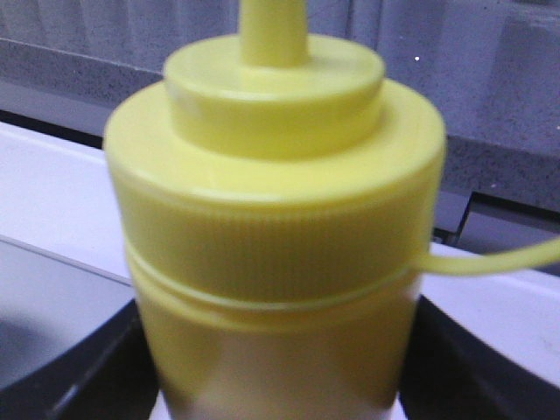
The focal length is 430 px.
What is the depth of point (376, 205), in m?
0.063
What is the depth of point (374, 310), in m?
0.076
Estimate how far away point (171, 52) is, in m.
0.404
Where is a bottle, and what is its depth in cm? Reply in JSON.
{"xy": [275, 168], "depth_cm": 6.4}
